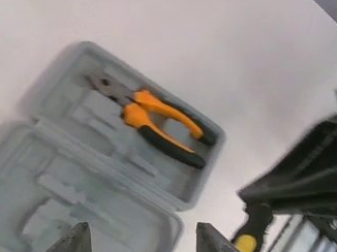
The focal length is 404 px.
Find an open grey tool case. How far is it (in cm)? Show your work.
Pixel: (27, 185)
Endpoints: (9, 124), (181, 227)
Size in the image = sqrt((181 - 9)^2 + (227 - 124)^2) = 200 px
True size ≈ 20.6 cm
Distance from the camera = focal length * true size / size in the image = 404 * 20.6 / 200 = 41.6 cm
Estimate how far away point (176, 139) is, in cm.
45.5
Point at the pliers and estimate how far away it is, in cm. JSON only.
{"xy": [139, 117], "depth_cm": 44.2}
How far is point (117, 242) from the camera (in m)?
0.397
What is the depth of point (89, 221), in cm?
39.8
